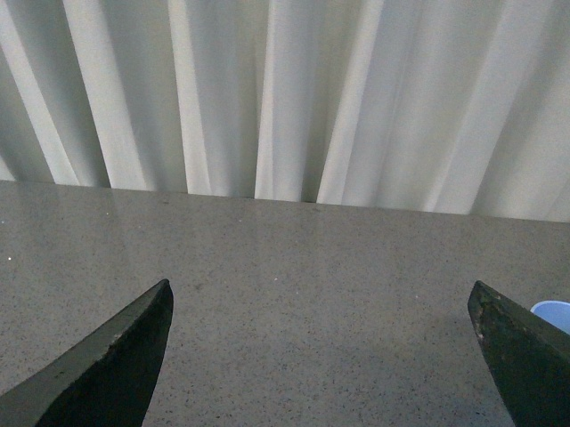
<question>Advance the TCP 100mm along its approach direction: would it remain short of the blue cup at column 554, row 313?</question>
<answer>Yes.</answer>
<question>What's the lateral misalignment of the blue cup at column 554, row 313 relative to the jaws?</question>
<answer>Around 10in to the right.</answer>
